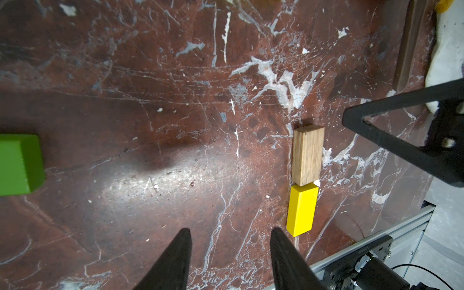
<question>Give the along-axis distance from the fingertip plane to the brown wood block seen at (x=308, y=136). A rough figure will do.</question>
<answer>About 9 centimeters.</answer>
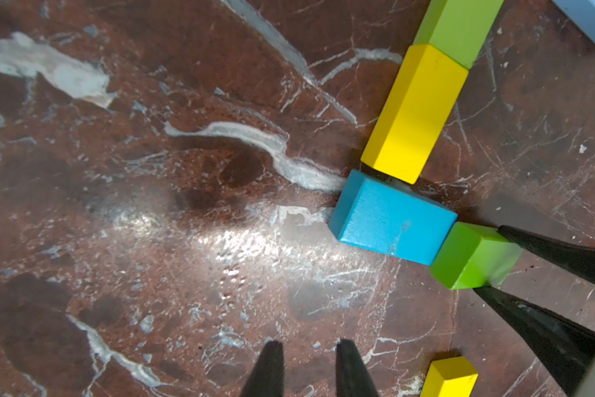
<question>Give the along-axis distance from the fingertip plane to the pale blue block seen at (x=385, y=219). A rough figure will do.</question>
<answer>About 5 centimeters.</answer>
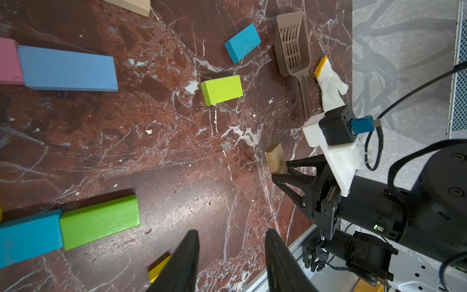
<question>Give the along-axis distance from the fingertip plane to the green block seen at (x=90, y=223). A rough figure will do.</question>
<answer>About 5 centimeters.</answer>
